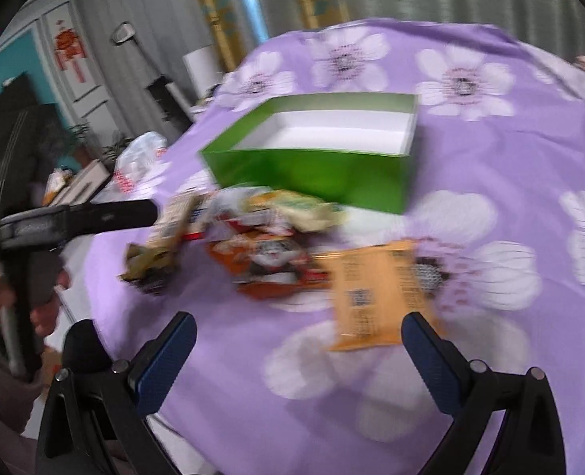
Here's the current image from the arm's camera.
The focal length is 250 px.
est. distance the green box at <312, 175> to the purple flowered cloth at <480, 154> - 25.4 cm
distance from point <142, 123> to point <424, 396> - 247.9 cm
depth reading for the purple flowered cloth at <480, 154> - 26.2 cm
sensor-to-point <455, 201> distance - 22.6 cm
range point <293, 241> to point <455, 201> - 18.5 cm
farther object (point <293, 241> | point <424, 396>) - point <293, 241>
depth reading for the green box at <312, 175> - 25.3 cm
